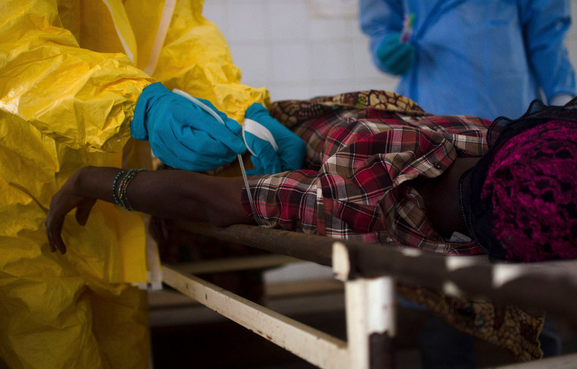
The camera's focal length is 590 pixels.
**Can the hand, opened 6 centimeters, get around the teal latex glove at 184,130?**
No.

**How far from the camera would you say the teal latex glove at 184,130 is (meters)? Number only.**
0.785

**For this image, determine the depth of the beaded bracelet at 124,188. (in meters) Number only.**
0.812

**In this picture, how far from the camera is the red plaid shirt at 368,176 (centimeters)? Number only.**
70.5

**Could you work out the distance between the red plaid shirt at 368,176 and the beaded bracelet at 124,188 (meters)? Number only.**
0.340

